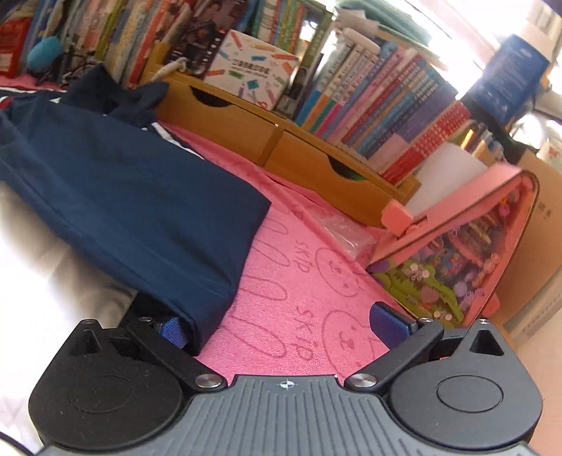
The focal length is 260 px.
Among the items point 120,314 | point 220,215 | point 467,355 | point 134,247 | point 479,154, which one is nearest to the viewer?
point 467,355

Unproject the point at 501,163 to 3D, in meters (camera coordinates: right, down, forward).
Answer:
(0.276, -0.101, 0.245)

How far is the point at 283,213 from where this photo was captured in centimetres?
33.0

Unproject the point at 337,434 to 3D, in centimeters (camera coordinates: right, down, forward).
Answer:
(0.9, 3.7, 4.0)

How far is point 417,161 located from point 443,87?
0.492ft

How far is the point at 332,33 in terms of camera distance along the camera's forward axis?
320 millimetres

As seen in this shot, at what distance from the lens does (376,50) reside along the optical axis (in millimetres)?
304

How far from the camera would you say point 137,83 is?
0.316 meters

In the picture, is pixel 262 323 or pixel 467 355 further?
pixel 262 323

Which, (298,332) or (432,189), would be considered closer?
(298,332)

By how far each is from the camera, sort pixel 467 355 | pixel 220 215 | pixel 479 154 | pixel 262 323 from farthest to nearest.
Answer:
pixel 479 154, pixel 220 215, pixel 262 323, pixel 467 355

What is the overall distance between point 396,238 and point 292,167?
18.4 centimetres

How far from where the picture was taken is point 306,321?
210 millimetres

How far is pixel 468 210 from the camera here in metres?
0.236

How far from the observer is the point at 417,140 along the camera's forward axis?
392 millimetres

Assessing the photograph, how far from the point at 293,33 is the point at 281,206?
297mm

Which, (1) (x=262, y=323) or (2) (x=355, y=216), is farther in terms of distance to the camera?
(2) (x=355, y=216)

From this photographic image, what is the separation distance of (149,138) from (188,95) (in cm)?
15.3

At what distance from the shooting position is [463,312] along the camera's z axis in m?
0.274

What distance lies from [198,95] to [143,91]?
0.287 feet

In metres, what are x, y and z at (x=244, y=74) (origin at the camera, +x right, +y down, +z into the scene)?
(-0.061, -0.241, 0.319)

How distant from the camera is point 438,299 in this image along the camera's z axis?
28.7 centimetres

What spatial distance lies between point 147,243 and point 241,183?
0.137 meters
